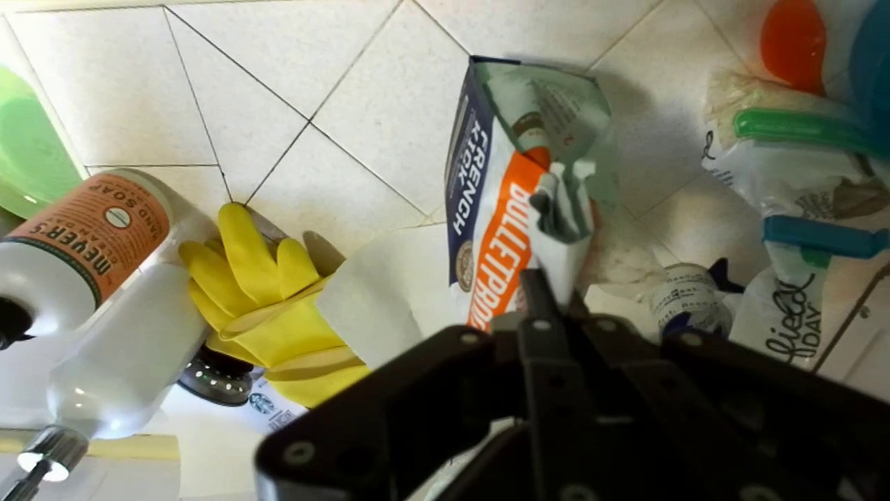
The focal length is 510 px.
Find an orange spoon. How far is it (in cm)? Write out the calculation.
Position in the image: (793, 35)
Opposite edges: (761, 47), (825, 47)
Span in pixels = 825 - 761 = 64 px
Real span ≈ 3.5 cm
Depth = focal length · real span / span in pixels = 510 · 3.5 / 64 = 27.9 cm
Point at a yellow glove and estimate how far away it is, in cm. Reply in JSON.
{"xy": [254, 291], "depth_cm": 39.4}
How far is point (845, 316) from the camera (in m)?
0.403
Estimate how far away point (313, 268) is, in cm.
38.7
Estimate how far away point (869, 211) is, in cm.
28.4
